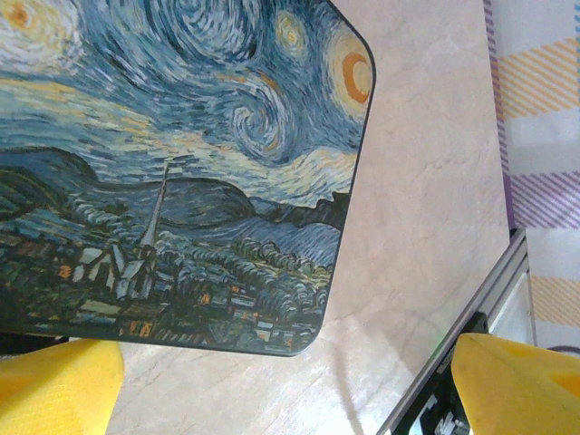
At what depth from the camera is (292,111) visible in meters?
0.119

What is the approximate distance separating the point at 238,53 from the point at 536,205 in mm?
597

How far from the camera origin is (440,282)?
14.52 inches

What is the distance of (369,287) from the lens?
0.282m

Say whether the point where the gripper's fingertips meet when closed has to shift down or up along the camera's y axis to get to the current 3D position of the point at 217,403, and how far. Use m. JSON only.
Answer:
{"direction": "down", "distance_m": 0.064}

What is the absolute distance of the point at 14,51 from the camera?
0.227ft

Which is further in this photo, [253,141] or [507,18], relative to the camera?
[507,18]

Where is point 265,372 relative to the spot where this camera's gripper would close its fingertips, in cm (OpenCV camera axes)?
(-1.2, 5.7, 12.0)

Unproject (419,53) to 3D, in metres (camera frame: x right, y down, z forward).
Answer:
(0.125, -0.153, 0.328)

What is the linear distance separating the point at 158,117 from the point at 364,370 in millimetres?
259

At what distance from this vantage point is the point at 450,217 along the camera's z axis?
38.1 centimetres

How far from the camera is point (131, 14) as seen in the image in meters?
0.083

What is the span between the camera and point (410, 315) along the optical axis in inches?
12.89

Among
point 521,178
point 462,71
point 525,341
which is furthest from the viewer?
point 525,341

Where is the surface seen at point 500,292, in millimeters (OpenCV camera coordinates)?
(304, 104, 497)

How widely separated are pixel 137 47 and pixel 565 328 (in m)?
0.745

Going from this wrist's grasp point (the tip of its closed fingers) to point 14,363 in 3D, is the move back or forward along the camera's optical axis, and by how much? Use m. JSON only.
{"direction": "back", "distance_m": 0.020}

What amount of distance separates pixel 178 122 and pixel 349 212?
18.7 cm

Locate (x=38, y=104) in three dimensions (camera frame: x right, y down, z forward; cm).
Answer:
(-5.1, -2.4, 7.3)

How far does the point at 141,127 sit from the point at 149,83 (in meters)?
0.011

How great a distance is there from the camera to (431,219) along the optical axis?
35.1 cm

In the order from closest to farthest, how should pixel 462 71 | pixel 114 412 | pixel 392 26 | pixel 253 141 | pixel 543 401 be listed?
pixel 543 401 → pixel 253 141 → pixel 114 412 → pixel 392 26 → pixel 462 71

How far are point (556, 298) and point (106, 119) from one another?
0.712 m

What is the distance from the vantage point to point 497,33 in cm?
49.6

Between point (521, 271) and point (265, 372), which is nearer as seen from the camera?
point (265, 372)

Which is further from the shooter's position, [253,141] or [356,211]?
[356,211]

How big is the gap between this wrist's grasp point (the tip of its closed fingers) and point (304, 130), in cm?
7.3
